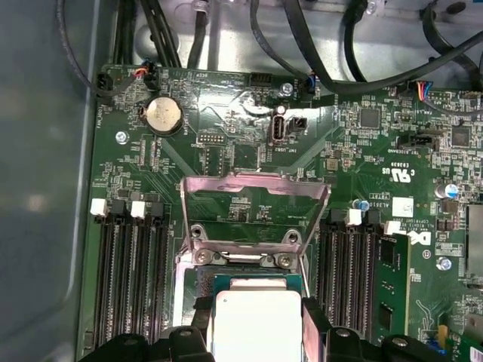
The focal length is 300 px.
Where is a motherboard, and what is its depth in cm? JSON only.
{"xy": [391, 259], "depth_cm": 15.7}
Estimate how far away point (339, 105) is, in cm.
18.1
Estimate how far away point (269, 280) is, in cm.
15.2
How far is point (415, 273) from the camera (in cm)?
17.8
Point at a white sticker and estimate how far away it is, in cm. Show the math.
Location: (403, 205)
Opposite edges: (392, 206), (413, 208)
Span in the image = √((413 − 392)² + (208 − 206)²) = 21 px
True span ≈ 1.3 cm
Depth = focal length × true span / span in the image = 300 × 1.3 / 21 = 18.6 cm
